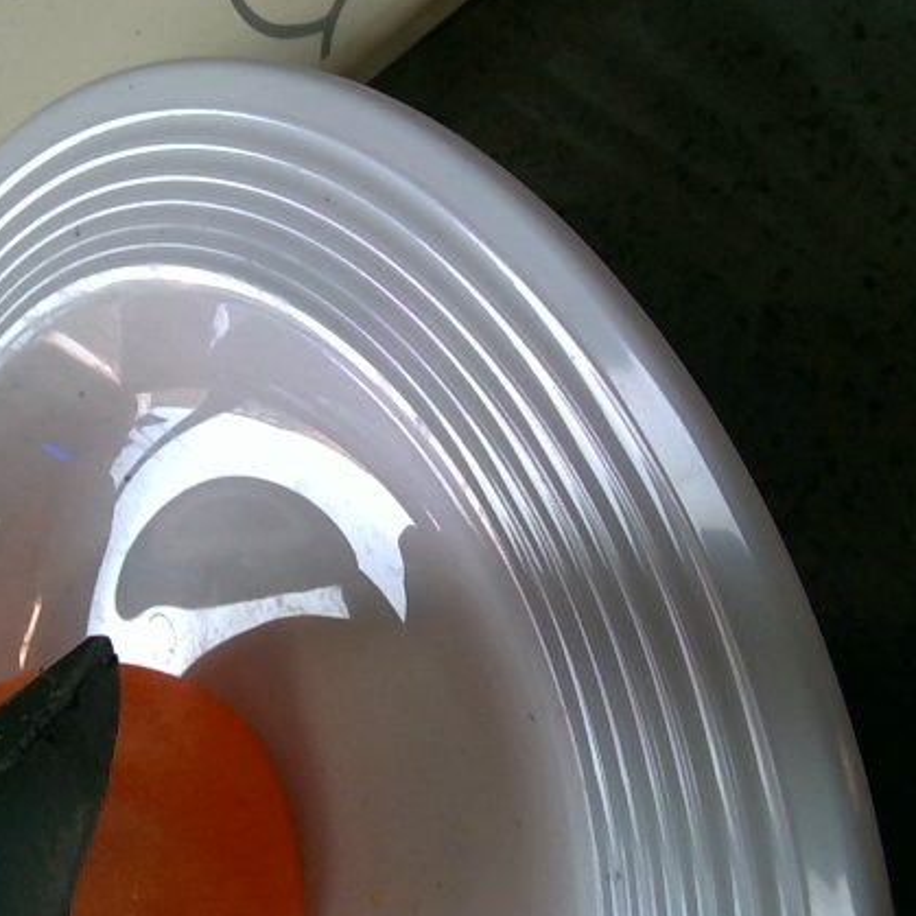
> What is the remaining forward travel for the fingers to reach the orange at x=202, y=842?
The gripper's remaining advance to be level with the orange at x=202, y=842 is 0.6 cm.
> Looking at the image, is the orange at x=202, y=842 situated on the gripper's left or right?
To bring the tool in line with the orange at x=202, y=842, nudge it left.
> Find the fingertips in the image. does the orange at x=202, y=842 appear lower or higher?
In the image, the orange at x=202, y=842 appears lower than the fingertips.
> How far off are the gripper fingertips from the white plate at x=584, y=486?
The distance from the fingertips to the white plate at x=584, y=486 is 2.8 cm.
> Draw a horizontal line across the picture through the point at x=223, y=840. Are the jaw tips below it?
No.
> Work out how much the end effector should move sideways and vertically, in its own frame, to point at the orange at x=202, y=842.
To center the orange at x=202, y=842 on the tool axis, the gripper moves 3.8 cm to the left and 3.9 cm down.
